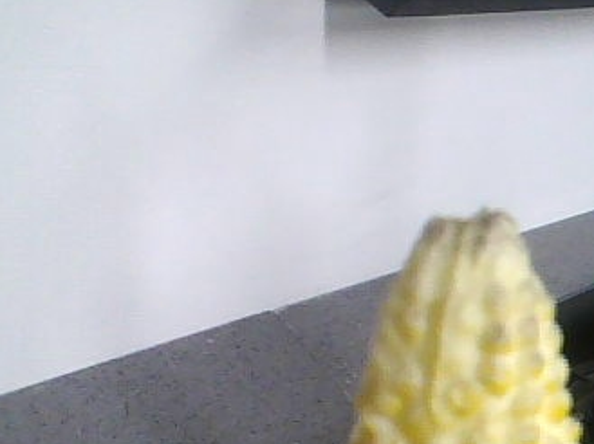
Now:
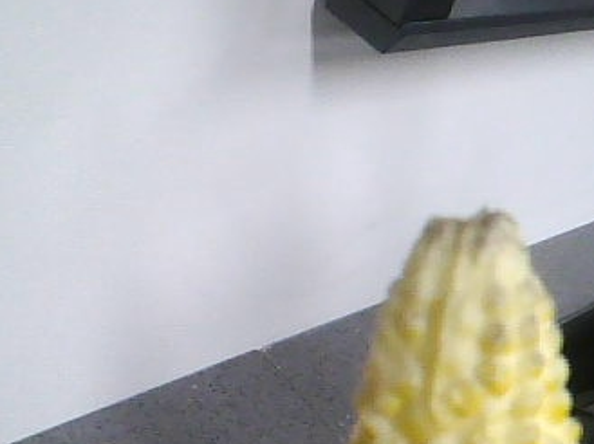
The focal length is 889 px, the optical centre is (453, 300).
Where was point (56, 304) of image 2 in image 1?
[82, 249]
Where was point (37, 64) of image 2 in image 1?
[69, 15]
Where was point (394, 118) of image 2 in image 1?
[404, 89]
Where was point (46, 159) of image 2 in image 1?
[75, 107]
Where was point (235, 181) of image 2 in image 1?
[251, 141]
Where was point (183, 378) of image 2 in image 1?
[199, 332]
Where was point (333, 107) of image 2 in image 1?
[344, 75]
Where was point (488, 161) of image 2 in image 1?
[496, 139]
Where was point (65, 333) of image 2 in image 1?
[89, 278]
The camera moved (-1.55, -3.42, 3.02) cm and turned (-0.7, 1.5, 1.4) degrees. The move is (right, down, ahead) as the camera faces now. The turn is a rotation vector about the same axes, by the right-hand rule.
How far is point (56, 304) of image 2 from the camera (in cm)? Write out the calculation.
Match in image 1: (82, 249)
Lens distortion: small
Without the rotation = (82, 249) rotated by (0.7, -1.5, -1.4) degrees = (53, 247)
Shift in y = 247 - 304 = -57 px
Pixels from centre = 247 - 300 = -53 px
Depth = (focal length * move down - pixels from centre * move ahead) / shift = (889 * (-3.42) - (-53) * 3.02) / (-57) = (-3040.38 - (-160.06)) / (-57) = -2880.32 / (-57) = 50.5 cm
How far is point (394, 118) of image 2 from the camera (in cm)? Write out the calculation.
Match in image 1: (404, 89)
Lens distortion: small
Without the rotation = (404, 89) rotated by (0.7, -1.5, -1.4) degrees = (375, 79)
Shift in y = 79 - 118 = -39 px
Pixels from centre = 79 - 300 = -221 px
Depth = (focal length * move down - pixels from centre * move ahead) / shift = (889 * (-3.42) - (-221) * 3.02) / (-39) = (-3040.38 - (-667.42)) / (-39) = -2372.96 / (-39) = 60.8 cm
